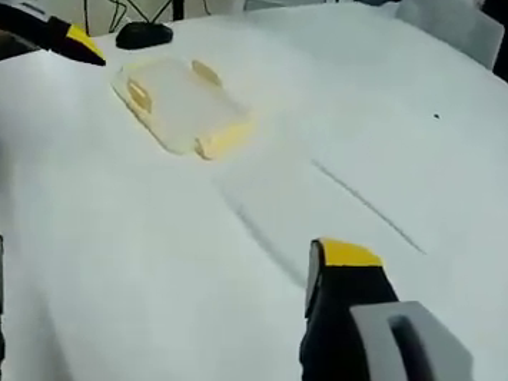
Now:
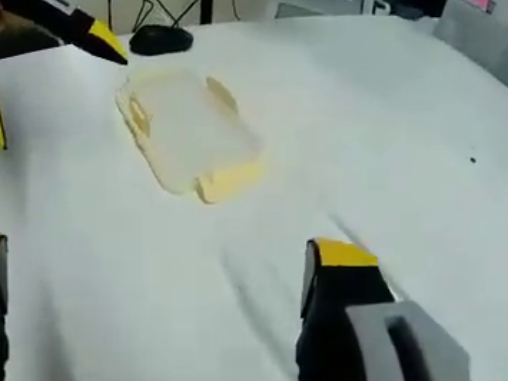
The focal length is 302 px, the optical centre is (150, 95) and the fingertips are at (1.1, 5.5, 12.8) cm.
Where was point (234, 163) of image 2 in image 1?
[227, 128]
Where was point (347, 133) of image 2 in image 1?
[322, 100]
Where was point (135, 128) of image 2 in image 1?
[135, 106]
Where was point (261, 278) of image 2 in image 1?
[262, 211]
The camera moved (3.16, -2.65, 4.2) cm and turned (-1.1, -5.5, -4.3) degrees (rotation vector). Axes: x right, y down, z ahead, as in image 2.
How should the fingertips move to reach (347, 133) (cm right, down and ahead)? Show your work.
Same point in image 1: (322, 100)
Lens distortion: too large to triangulate
Estimated depth ≈ 29.1 cm
Right of the camera ≈ 22.5 cm
Down from the camera ≈ 4.4 cm
From the fingertips = (right, down, depth) - fingertips = (22.5, 4.4, 29.1) - (1.1, 5.5, 12.8) = (21.4, -1.1, 16.3) cm
Between the fingers? no
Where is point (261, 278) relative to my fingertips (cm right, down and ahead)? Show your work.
Same point in image 1: (262, 211)
Lens distortion: too large to triangulate
Estimated depth ≈ 17.1 cm
Right of the camera ≈ 7.6 cm
Down from the camera ≈ 12.7 cm
From the fingertips = (right, down, depth) - fingertips = (7.6, 12.7, 17.1) - (1.1, 5.5, 12.8) = (6.5, 7.2, 4.3) cm
Between the fingers? no
